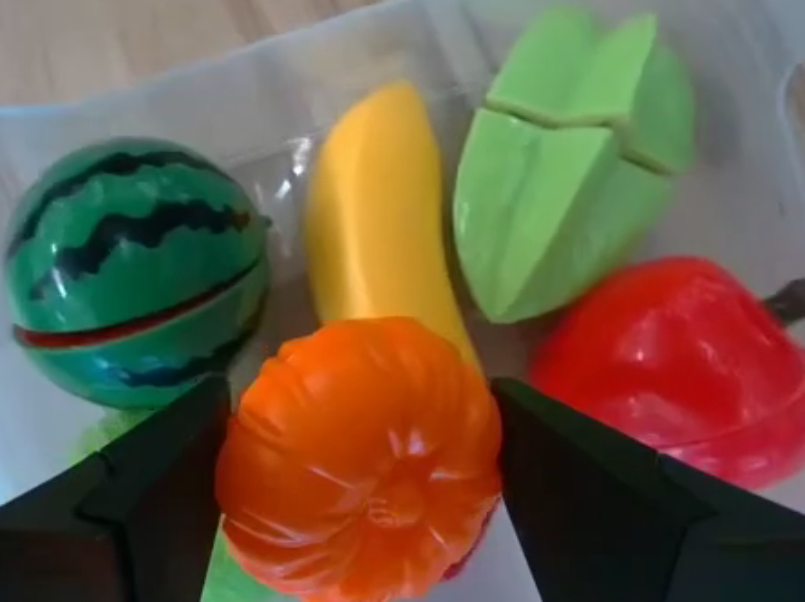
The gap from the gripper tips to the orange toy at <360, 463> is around 2.0 centimeters.
